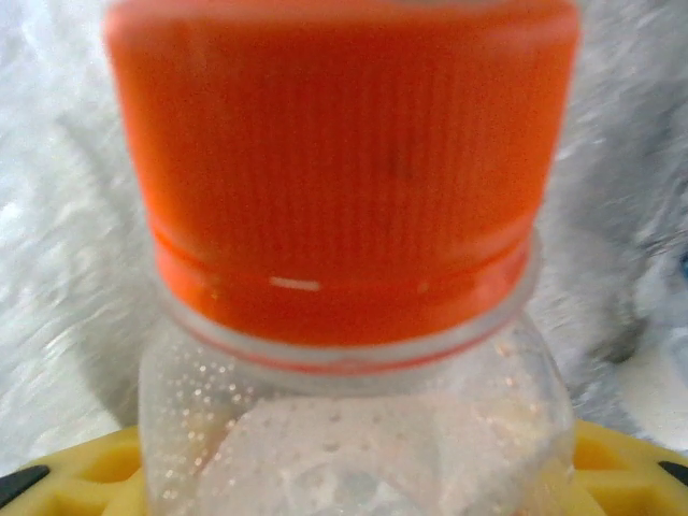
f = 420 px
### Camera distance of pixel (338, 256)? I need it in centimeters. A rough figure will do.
Pixel (338, 256) sits about 7 centimeters away.

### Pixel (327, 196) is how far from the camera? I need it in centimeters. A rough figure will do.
6 centimeters or so.

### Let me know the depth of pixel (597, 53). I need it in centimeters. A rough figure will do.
It's about 7 centimeters away.

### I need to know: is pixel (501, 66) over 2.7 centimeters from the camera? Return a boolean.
true

